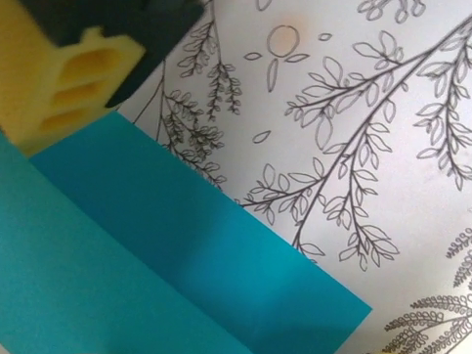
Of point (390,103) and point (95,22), point (390,103) is lower.
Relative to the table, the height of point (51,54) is 6.8 cm.
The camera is 11.3 cm above the table.
